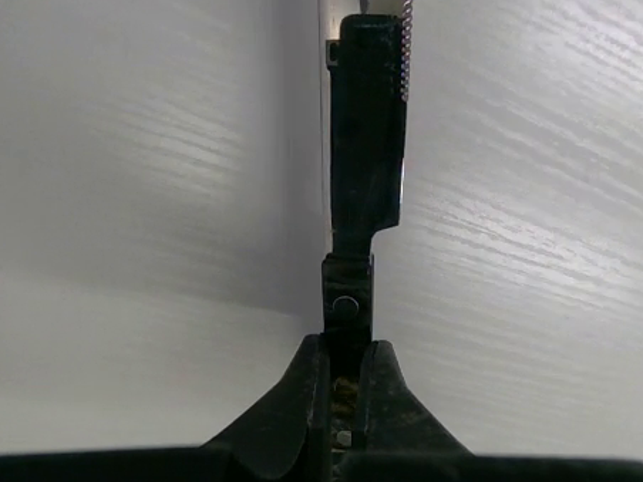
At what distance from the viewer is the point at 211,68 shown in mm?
127

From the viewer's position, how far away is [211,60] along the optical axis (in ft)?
0.412

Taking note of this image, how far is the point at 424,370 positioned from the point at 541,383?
0.040 m

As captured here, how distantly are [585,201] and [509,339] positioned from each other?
47mm

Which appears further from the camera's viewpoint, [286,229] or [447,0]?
[286,229]

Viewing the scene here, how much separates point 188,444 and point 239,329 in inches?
1.88

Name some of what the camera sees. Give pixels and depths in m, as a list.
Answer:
- dark-handled knife (367, 144): 0.112 m

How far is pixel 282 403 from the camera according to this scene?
0.306 ft

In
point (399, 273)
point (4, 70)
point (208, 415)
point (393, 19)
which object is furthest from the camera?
point (208, 415)

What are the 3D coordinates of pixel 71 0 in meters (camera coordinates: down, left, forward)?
(-0.048, 0.050, 0.120)

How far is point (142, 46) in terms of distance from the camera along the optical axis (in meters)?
0.124

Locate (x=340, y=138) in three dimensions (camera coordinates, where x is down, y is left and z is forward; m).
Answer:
(-0.020, -0.004, 0.112)

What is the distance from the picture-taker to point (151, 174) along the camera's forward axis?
0.137 metres

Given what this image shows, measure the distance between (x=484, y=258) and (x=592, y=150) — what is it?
3.9 cm

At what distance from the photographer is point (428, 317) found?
0.159m

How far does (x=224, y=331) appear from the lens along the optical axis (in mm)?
159

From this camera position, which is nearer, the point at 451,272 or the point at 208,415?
the point at 451,272

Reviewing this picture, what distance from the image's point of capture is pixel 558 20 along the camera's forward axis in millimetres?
122
